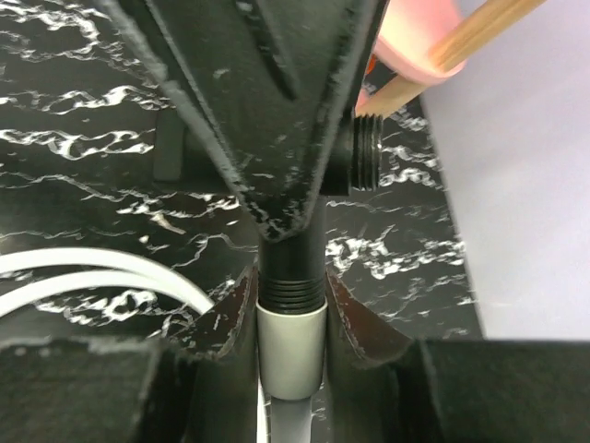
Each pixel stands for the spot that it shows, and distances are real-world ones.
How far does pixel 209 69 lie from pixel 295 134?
23mm

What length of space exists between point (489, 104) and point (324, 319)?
0.592m

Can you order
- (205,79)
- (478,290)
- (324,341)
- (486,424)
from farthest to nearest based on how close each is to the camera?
1. (478,290)
2. (324,341)
3. (205,79)
4. (486,424)

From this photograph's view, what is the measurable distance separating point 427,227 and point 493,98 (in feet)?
0.749

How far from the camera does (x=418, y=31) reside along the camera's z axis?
35.2 centimetres

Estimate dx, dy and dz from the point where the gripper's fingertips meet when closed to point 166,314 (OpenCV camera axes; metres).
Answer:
(-0.124, 0.065, 0.194)

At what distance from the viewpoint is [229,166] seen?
0.086m

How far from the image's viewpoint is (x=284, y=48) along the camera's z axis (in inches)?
2.84

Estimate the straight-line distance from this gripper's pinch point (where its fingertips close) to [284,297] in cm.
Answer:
4.5

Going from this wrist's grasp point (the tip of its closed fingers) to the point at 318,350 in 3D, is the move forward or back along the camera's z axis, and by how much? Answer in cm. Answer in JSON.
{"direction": "back", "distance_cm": 3.8}

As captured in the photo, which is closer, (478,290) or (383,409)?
(383,409)

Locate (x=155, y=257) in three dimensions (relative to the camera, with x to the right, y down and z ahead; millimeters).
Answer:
(-140, 32, 353)

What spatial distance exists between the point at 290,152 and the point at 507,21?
31.9 cm

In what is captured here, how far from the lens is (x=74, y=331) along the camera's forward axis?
0.302 metres

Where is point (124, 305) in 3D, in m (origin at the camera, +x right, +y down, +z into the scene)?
(-0.158, 0.073, 0.327)

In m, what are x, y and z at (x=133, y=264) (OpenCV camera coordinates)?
(-0.149, 0.035, 0.324)

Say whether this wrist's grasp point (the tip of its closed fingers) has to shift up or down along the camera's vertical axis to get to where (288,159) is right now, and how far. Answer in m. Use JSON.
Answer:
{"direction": "up", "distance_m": 0.034}

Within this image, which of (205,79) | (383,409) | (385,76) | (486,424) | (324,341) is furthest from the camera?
(385,76)

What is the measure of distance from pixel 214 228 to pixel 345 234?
0.596 ft

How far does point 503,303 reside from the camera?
560 mm

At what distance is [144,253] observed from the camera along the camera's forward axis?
1.145 ft

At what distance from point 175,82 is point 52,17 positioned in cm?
41.1

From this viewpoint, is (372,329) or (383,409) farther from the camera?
(372,329)

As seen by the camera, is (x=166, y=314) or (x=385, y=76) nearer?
(x=166, y=314)

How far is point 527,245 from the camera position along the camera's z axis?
0.528 m

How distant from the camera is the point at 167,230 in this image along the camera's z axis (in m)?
0.366

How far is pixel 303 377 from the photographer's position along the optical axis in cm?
11.1
